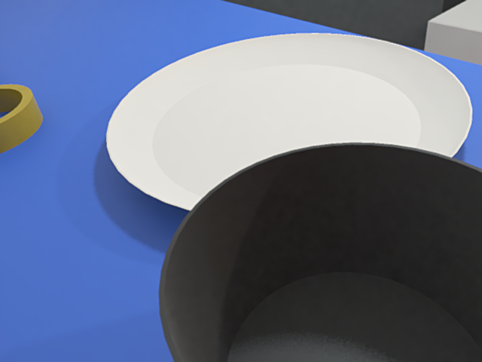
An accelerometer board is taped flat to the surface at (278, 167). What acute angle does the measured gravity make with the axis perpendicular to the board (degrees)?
89 degrees.

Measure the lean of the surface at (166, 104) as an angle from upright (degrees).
63 degrees.

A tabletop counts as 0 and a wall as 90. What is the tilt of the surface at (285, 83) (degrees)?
0 degrees.

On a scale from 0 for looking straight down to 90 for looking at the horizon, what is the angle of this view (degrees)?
52 degrees.

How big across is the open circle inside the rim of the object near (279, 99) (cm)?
26.0 cm.

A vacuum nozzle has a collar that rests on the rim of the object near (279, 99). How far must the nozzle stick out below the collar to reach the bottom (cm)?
1.9 cm.

